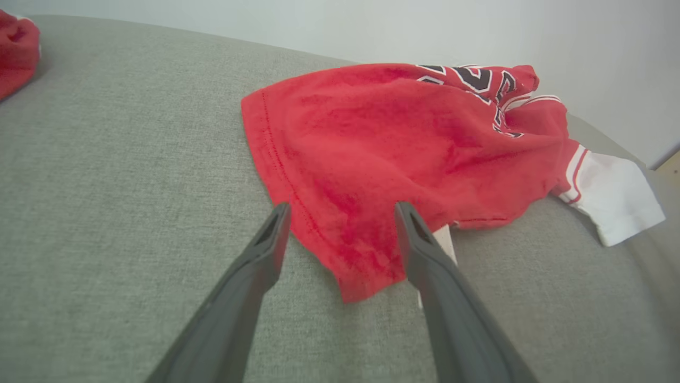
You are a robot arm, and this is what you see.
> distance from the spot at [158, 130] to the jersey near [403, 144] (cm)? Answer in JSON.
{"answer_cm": 17.4}
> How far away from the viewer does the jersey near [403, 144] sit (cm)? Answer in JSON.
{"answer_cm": 19.1}
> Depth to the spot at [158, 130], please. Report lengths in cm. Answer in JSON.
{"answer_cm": 17.4}
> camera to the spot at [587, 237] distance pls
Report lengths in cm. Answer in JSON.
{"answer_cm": 22.3}
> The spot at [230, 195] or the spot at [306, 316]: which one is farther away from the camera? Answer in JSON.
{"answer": "spot at [230, 195]"}
